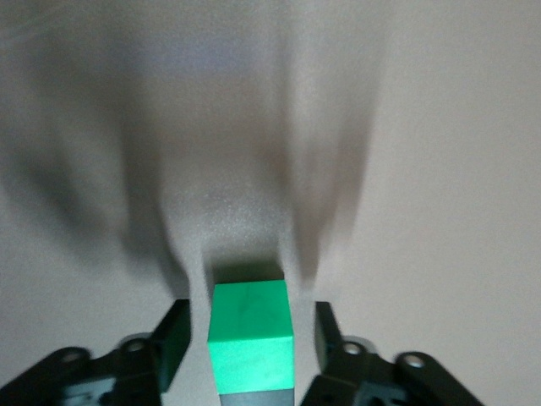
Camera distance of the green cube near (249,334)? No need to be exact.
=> Approximately 133 millimetres
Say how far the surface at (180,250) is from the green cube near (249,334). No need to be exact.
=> Approximately 51 millimetres
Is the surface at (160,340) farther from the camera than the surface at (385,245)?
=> No
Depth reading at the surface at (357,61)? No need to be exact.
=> Approximately 124 millimetres
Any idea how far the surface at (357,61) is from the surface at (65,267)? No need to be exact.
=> Approximately 157 millimetres
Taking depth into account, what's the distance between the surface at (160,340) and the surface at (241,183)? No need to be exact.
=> Approximately 69 millimetres
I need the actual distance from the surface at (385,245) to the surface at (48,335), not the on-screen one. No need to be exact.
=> Approximately 179 millimetres
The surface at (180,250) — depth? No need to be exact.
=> Approximately 153 millimetres
